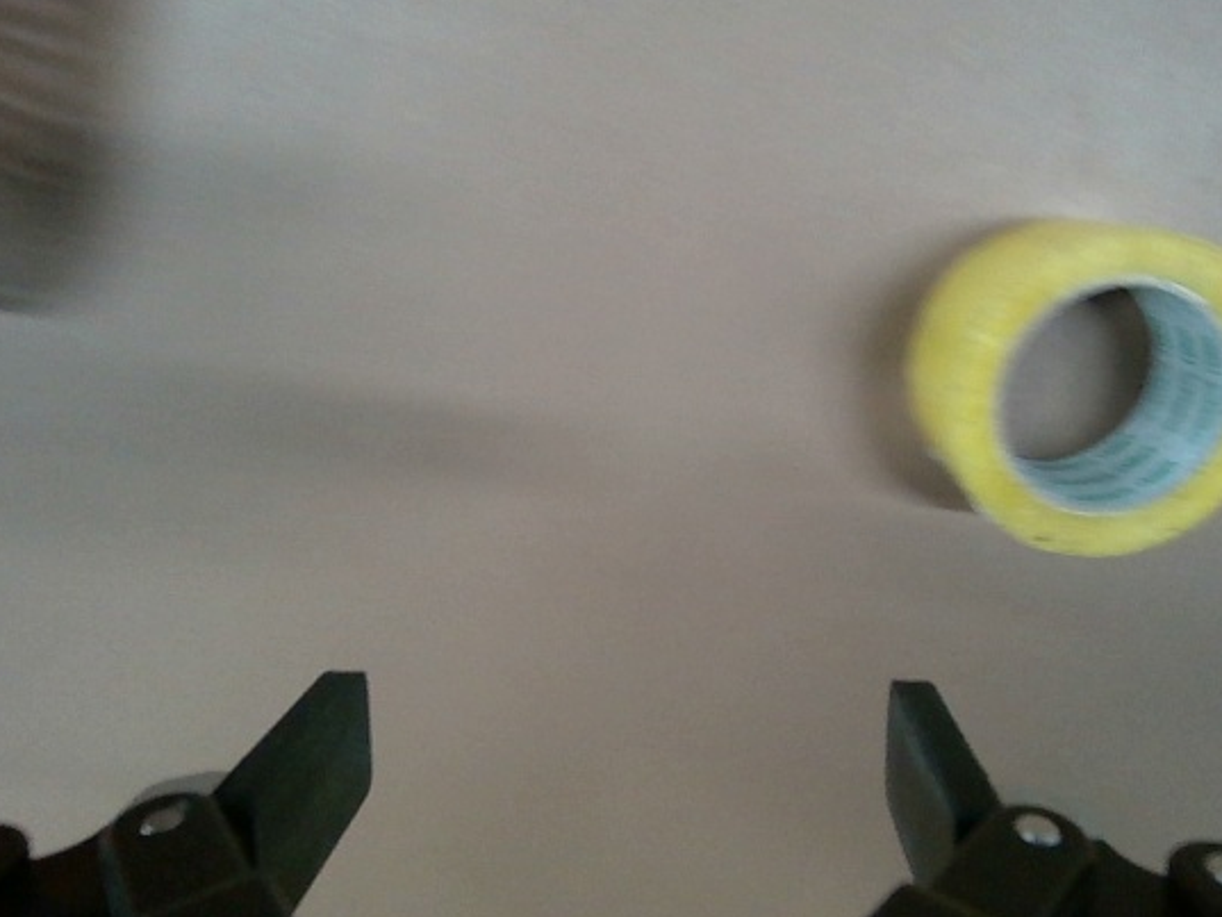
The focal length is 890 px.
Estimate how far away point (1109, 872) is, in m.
0.10
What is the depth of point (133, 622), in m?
0.36
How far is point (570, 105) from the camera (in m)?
0.30
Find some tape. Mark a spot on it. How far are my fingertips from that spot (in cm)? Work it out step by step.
Where the fingertips would meet: pixel (630, 727), depth ≈ 16.4 cm
Tape: pixel (1202, 424), depth ≈ 30.3 cm
Ahead = object depth - fingertip depth = 30.3 - 16.4 = 13.9 cm
Right of the fingertips ≈ 18.9 cm
Down from the fingertips ≈ -5.2 cm
Total distance = sqrt(ahead^2 + right^2 + down^2) = sqrt(13.9^2 + 18.9^2 + (-5.2)^2) = 24.0 cm
